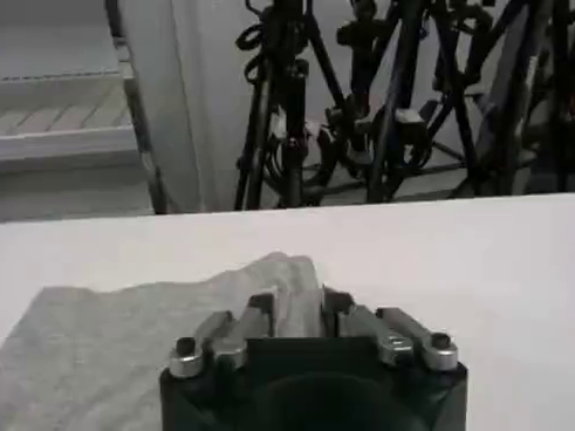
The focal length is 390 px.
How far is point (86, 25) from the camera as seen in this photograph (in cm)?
86.9

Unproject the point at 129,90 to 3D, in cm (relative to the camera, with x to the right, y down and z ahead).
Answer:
(-21.2, -16.7, 52.3)

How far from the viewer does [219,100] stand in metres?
1.154

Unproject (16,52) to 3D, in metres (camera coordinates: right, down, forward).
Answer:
(-0.512, -0.308, 0.737)

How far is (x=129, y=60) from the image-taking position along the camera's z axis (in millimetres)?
505

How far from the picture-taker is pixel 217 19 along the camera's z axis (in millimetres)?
1046

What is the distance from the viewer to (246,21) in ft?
3.385

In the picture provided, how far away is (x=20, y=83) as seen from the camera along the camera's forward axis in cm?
60.3

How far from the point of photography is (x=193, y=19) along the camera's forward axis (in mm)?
1030

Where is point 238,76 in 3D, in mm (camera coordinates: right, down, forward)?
(-141, -396, 1117)

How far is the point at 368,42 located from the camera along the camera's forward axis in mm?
775

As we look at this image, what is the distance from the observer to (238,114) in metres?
1.172
